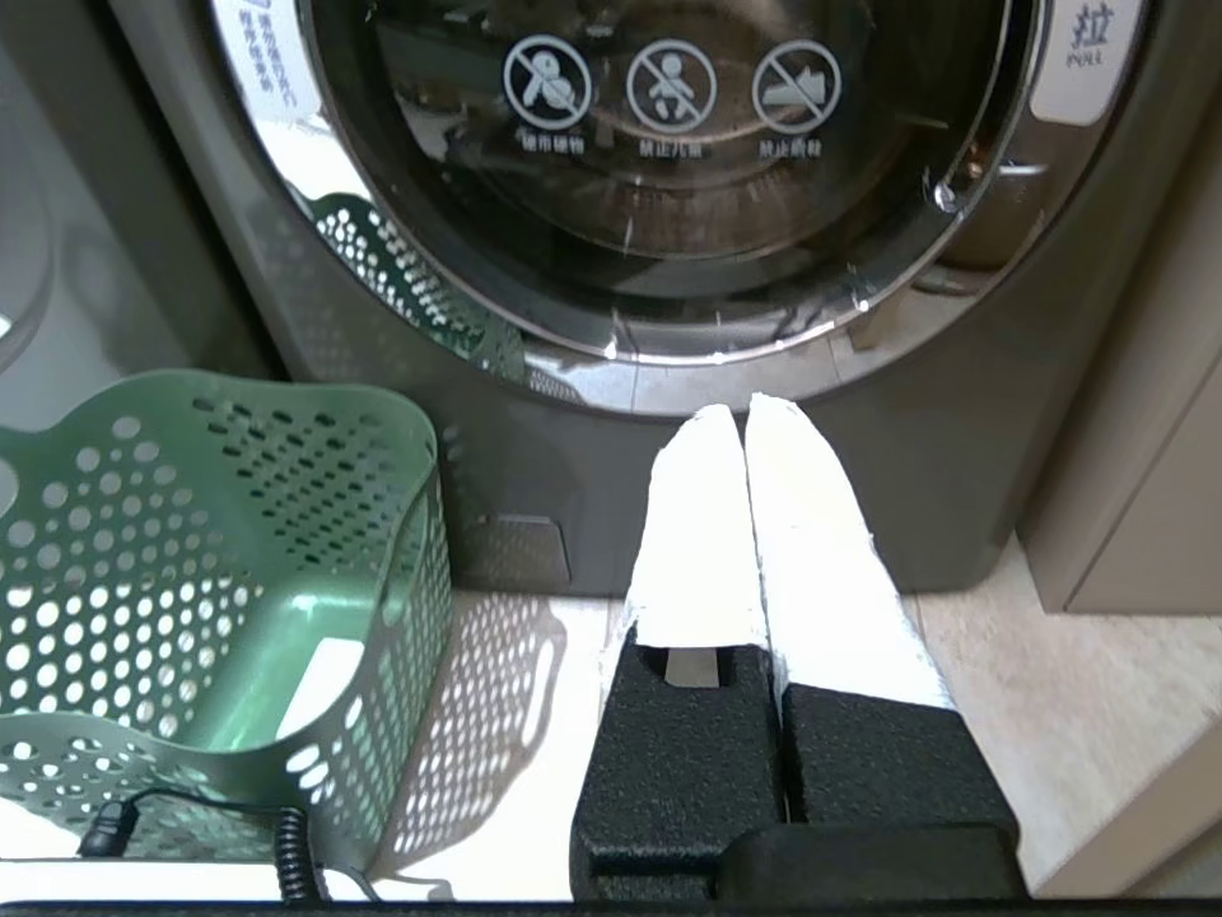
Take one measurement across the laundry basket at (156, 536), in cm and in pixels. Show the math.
True size ≈ 33.3 cm
Edges: (122, 796), (178, 372)
Size in the image = √((178 − 122)² + (796 − 372)²) = 428 px
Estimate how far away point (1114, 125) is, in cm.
49.9
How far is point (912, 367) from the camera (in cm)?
63.8
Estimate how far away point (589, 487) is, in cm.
75.1
